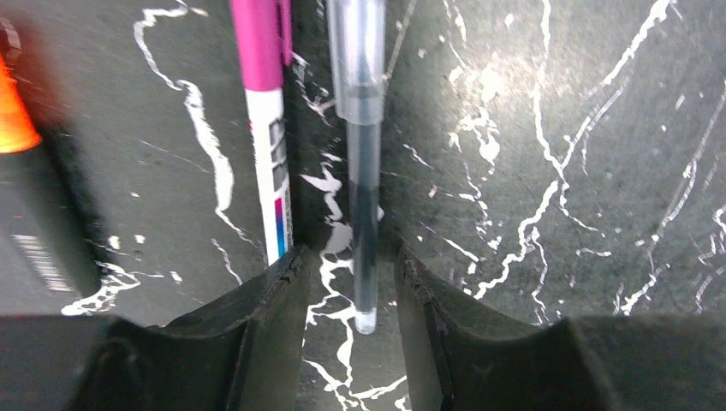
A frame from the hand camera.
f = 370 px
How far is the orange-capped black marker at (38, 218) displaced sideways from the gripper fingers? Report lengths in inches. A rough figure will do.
4 in left.
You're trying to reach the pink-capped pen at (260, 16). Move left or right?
Left.
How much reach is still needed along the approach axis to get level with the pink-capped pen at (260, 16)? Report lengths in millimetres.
12 mm.
